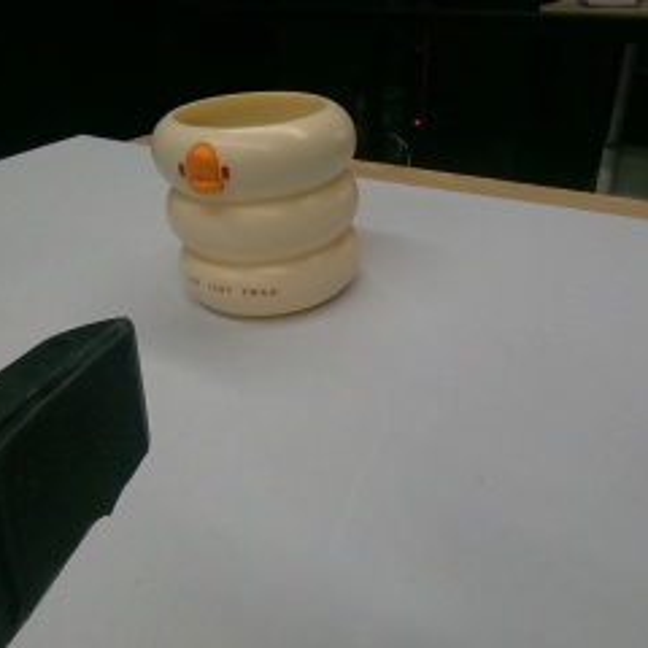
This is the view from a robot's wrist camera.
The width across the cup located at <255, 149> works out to 9.7cm.
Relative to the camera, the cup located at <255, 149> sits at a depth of 26.1cm.
